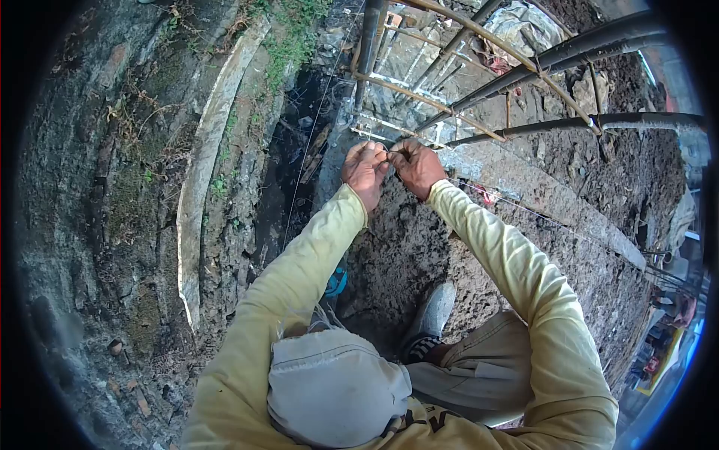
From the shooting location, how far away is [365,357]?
184mm

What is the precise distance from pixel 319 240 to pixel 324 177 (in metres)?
0.227

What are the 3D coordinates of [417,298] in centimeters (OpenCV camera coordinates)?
(13.8, 21.0, 57.4)

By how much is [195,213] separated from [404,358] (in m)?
0.726

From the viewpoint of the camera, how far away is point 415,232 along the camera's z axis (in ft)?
1.826

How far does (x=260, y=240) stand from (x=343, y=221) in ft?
2.910

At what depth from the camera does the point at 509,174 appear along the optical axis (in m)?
0.584

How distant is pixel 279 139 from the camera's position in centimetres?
103.5

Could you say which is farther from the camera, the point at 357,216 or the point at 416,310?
the point at 416,310

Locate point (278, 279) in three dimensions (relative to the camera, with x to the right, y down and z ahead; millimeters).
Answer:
(-116, 80, 285)

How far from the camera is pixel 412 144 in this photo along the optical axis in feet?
1.252

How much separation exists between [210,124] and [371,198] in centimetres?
54.0

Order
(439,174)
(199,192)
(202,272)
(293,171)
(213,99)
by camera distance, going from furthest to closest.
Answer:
1. (293,171)
2. (202,272)
3. (199,192)
4. (213,99)
5. (439,174)

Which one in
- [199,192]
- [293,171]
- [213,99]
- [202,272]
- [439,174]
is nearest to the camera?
[439,174]

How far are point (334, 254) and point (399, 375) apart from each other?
0.204 meters

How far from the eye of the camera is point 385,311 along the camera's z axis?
0.557 metres

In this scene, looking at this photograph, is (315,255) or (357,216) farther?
(357,216)

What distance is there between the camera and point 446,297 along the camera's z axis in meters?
0.552

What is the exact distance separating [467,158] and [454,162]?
0.144 ft

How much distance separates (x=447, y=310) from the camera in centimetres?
56.2

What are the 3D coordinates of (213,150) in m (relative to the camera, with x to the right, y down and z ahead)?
(-0.474, -0.212, 0.585)

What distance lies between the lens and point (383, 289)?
56.6 centimetres

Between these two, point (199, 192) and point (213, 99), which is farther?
point (199, 192)
